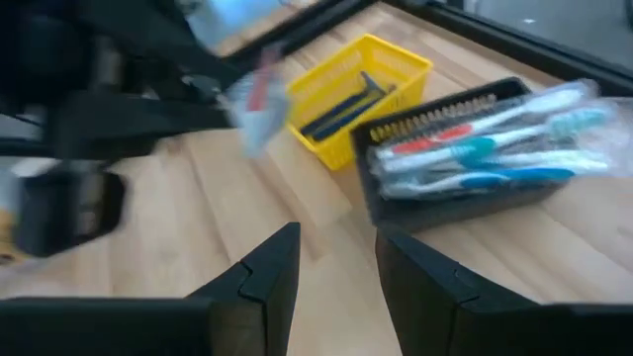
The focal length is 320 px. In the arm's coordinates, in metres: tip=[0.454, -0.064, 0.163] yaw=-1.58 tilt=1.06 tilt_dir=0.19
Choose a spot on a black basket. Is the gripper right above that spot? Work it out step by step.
Black basket: pixel (416, 216)
Spot straight below the gripper: (402, 341)
Error right in the picture ≈ 0.028 m
Error up in the picture ≈ 0.074 m
Picture right, in the arm's axes = (cos(yaw), sin(yaw)) = (cos(-1.58), sin(-1.58)) = (-0.009, -1.000)
Picture up, in the arm's axes = (-sin(yaw), cos(yaw)) = (1.000, -0.009)
Move = error right × picture right + error up × picture up = 0.028 × (-0.009, -1.000) + 0.074 × (1.000, -0.009) = (0.074, -0.029) m
Goal = tip + move = (0.454, -0.064) + (0.074, -0.029) = (0.528, -0.093) m
Distance to move = √(0.074² + (-0.029)²) = 0.079 m
Lined up (within 0.02 m)? 0.079 ≥ 0.02, so no
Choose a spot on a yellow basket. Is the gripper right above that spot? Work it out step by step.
Yellow basket: pixel (397, 67)
Spot straight below the gripper: (402, 341)
Error right in the picture ≈ 0.043 m
Error up in the picture ≈ 0.272 m
Picture right, in the arm's axes = (cos(yaw), sin(yaw)) = (cos(-1.58), sin(-1.58)) = (-0.009, -1.000)
Picture up, in the arm's axes = (-sin(yaw), cos(yaw)) = (1.000, -0.009)
Move = error right × picture right + error up × picture up = 0.043 × (-0.009, -1.000) + 0.272 × (1.000, -0.009) = (0.272, -0.045) m
Goal = tip + move = (0.454, -0.064) + (0.272, -0.045) = (0.726, -0.109) m
Distance to move = √(0.272² + (-0.045)²) = 0.276 m
Lined up (within 0.02 m)? 0.276 ≥ 0.02, so no
